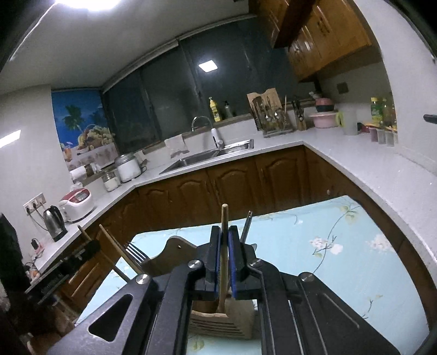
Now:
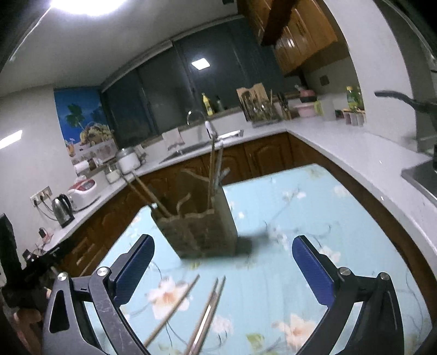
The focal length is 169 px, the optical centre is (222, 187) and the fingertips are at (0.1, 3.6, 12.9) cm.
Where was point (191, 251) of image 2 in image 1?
[191, 328]
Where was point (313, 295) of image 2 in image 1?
out of view
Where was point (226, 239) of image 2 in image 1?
[241, 328]
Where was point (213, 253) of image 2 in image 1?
[221, 335]
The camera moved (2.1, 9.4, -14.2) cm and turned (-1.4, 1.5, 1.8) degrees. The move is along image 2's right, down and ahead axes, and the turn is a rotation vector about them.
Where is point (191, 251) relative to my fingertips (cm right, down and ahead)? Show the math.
Match in image 1: (191, 328)
Lens distortion: too large to triangulate
Depth by eye ≈ 35.6 cm
Right of the camera ≈ -7.0 cm
Down from the camera ≈ 14.6 cm
From the fingertips = (right, down, depth) - fingertips = (-7.0, 14.6, 35.6) - (0.1, 3.6, 12.9) = (-7.1, 11.0, 22.7) cm
Between the fingers? no
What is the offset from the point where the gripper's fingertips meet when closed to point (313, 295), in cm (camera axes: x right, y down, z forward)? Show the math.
Match in image 1: out of view, so can't triangulate
Depth by eye ≈ 18.9 cm
Right of the camera ≈ 13.9 cm
Down from the camera ≈ 16.5 cm
From the fingertips = (right, down, depth) - fingertips = (13.9, 16.5, 18.9) - (0.1, 3.6, 12.9) = (13.8, 12.9, 6.0) cm
Between the fingers? no
